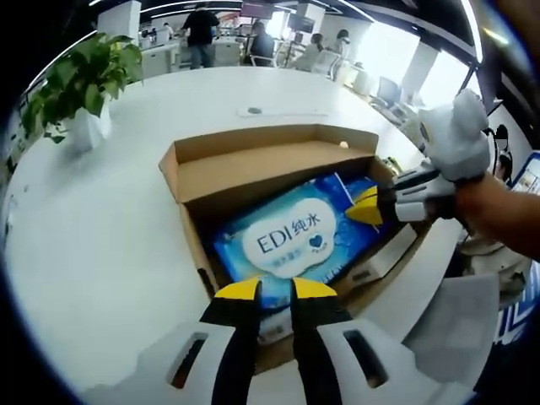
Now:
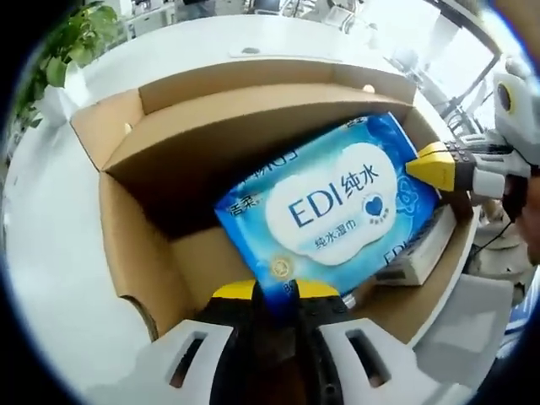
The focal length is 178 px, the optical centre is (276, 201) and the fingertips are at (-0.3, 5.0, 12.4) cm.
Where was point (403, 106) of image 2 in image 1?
[365, 157]
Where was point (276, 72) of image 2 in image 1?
[272, 135]
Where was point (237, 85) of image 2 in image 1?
[248, 147]
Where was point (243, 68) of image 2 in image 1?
[248, 134]
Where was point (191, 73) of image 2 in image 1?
[213, 136]
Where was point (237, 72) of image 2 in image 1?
[244, 137]
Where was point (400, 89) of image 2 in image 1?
[365, 142]
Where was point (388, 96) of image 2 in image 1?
[356, 150]
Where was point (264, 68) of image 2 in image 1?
[263, 134]
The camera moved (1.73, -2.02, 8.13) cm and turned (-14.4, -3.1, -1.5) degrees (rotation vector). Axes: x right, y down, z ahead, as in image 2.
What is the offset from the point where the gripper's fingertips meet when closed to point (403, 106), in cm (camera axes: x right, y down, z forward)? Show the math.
Same point in image 1: (365, 157)
Lens distortion: too large to triangulate
Depth by eye ≈ 14.1 cm
Right of the camera ≈ 14.3 cm
Down from the camera ≈ -10.6 cm
Offset = (right, down, depth) − fingertips = (14.3, -10.6, 14.1) − (-0.3, 5.0, 12.4) = (14.6, -15.6, 1.7) cm
Is that point where the fingertips would close? no
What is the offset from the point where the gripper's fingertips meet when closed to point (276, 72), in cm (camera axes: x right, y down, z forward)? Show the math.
Same point in image 1: (272, 135)
Lens distortion: too large to triangulate
Depth by eye ≈ 20.2 cm
Right of the camera ≈ -0.1 cm
Down from the camera ≈ -18.0 cm
Offset = (right, down, depth) − fingertips = (-0.1, -18.0, 20.2) − (-0.3, 5.0, 12.4) = (0.2, -23.0, 7.8) cm
Is that point where the fingertips would close? no
